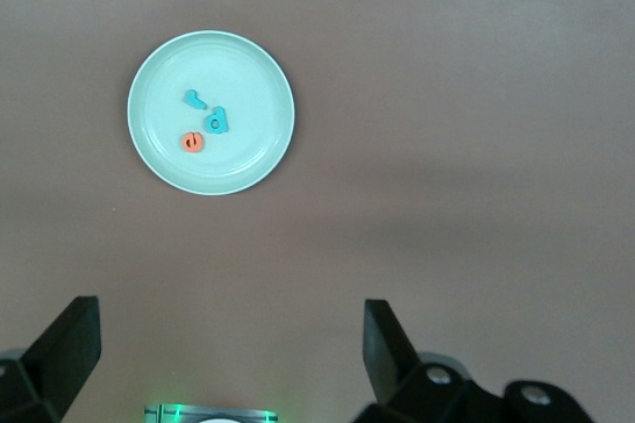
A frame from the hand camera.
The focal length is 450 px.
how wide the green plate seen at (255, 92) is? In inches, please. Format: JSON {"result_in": 7.8}
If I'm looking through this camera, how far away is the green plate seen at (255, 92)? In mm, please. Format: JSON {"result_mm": 552}
